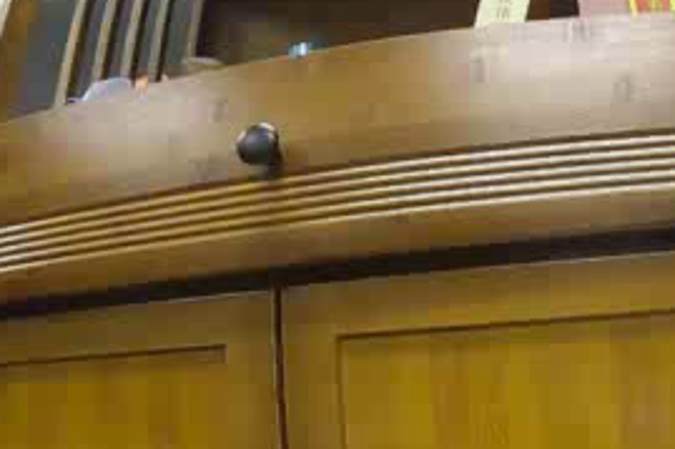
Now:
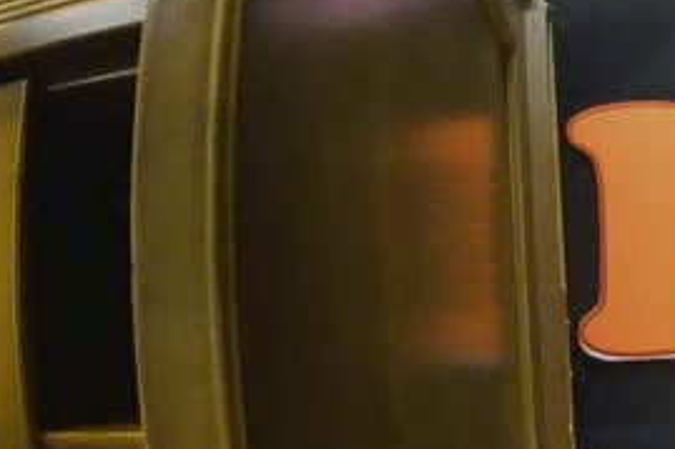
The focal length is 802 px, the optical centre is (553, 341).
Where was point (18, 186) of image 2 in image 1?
[278, 397]
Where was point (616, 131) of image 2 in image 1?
out of view
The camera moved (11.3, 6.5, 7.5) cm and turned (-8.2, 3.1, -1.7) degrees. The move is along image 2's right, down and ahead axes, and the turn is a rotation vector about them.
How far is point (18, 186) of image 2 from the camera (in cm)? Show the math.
Match in image 1: (278, 397)
Lens distortion: too large to triangulate
Estimated depth ≈ 36.7 cm
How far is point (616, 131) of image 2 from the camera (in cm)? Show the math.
Match in image 1: out of view, so can't triangulate
Estimated depth ≈ 84.3 cm
